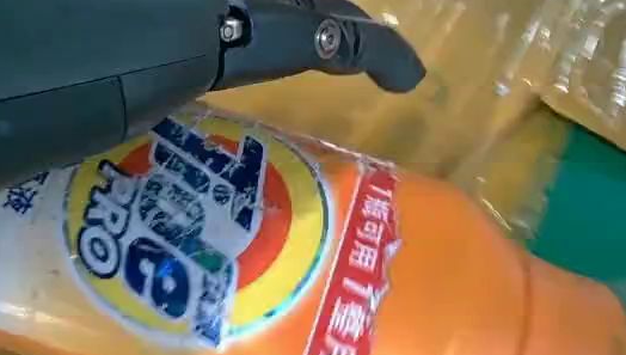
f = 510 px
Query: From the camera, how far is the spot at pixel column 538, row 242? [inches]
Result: It's 8.4 inches away.
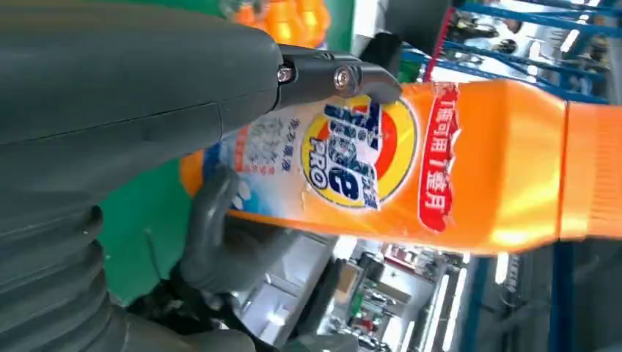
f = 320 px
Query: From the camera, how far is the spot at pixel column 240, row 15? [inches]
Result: It's 16.2 inches away.
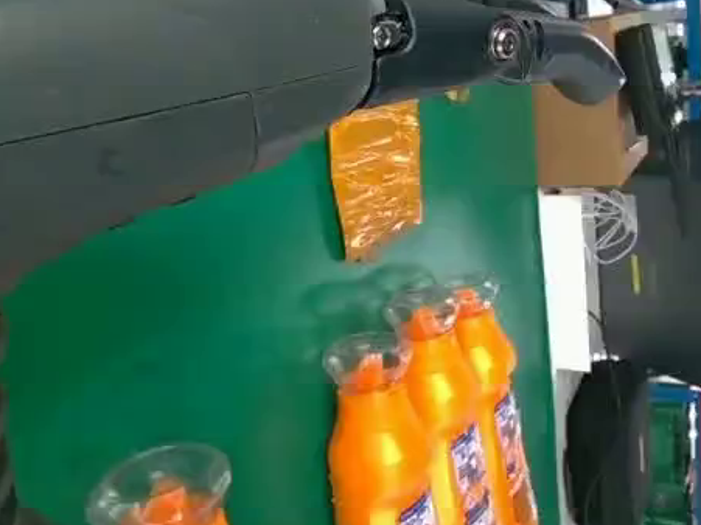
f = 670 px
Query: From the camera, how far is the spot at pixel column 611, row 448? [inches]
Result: It's 37.7 inches away.
